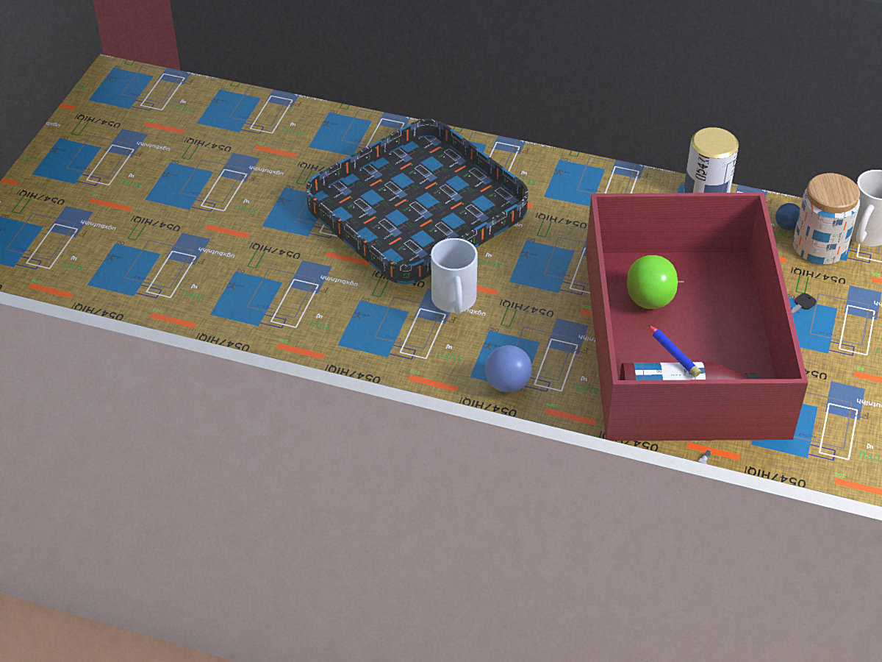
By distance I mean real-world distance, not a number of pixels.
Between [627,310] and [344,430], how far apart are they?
1.640ft

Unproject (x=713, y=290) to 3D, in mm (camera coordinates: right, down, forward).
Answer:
(413, -61, 2307)

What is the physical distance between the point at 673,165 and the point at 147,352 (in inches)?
48.57

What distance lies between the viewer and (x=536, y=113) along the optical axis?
2.91m

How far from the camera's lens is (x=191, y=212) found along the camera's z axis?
2431 mm

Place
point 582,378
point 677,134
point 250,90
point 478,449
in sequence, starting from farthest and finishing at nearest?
1. point 677,134
2. point 250,90
3. point 582,378
4. point 478,449

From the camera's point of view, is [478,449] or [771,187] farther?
[771,187]

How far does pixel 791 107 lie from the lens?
2716mm

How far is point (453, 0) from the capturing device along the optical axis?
278.0cm

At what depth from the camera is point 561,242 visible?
2385mm

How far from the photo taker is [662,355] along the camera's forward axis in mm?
2217

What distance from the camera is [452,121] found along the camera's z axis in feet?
9.80

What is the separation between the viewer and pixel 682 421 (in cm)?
208.2

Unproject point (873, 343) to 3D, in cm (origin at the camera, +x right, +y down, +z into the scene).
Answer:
(63.7, 1.9, 223.7)

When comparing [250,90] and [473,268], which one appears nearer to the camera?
[473,268]

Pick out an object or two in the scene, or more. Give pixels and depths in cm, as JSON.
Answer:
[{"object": "mug", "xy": [453, 275], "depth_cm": 222.3}, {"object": "jar", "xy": [826, 218], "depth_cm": 227.7}]

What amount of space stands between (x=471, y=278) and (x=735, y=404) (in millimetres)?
437

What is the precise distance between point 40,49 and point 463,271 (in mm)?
843
